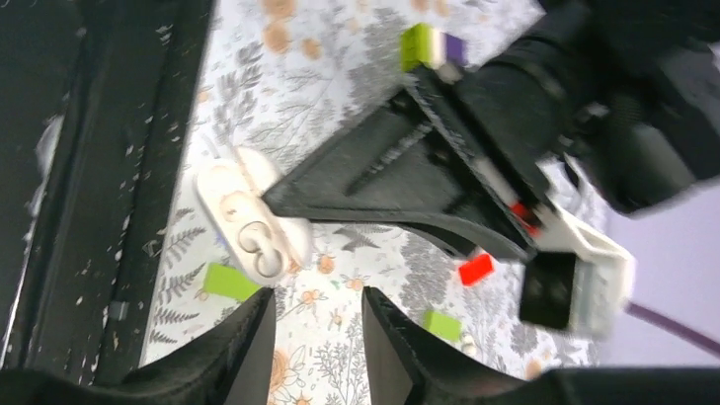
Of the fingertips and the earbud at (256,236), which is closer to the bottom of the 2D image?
The fingertips are closer to the bottom edge than the earbud at (256,236).

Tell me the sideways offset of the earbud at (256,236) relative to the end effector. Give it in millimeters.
Roughly 30 mm to the left.

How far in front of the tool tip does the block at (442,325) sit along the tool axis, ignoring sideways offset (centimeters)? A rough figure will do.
It's 16 cm.

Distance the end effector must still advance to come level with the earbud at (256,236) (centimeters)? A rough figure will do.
About 5 cm, forward only.

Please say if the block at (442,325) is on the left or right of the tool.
Right, judging by the image.

